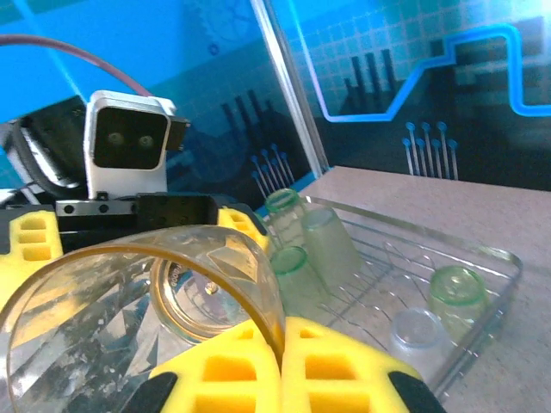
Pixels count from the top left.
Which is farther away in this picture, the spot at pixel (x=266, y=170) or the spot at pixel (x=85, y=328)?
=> The spot at pixel (x=266, y=170)
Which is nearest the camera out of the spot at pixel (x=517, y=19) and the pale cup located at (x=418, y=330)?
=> The pale cup located at (x=418, y=330)
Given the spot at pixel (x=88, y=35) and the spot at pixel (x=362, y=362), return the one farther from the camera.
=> The spot at pixel (x=88, y=35)
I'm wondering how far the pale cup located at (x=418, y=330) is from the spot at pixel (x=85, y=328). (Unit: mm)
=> 320 millimetres
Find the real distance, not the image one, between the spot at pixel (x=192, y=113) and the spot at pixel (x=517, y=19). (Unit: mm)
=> 657 millimetres
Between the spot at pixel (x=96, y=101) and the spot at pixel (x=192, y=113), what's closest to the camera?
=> The spot at pixel (x=96, y=101)
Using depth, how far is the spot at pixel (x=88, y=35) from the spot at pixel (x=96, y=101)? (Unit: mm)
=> 632 millimetres
